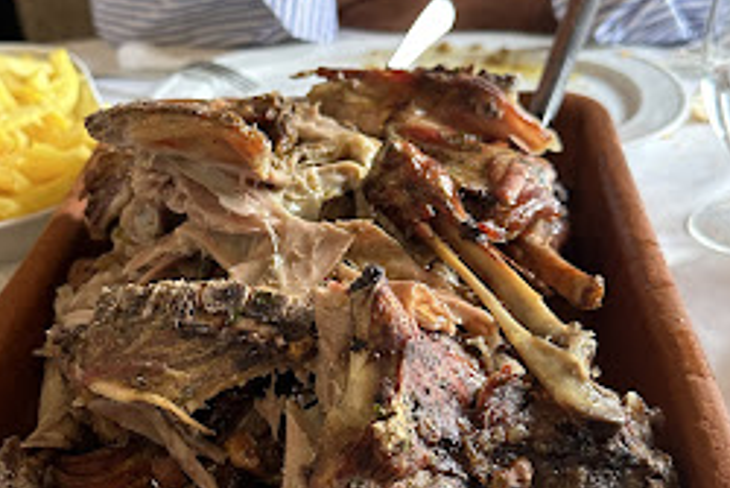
Q1. From the image, estimate how long the white plate @ column 518, row 56 really is. Report lengths in inches. Just the number.
A1. 10.0

Q2. How far from the camera would you say the white plate @ column 518, row 56 is (inches)? Just the number.
A2. 35.1

Q3. Camera-to-charred meat piece @ column 442, row 474 range (inches)? Just the number.
A3. 19.6

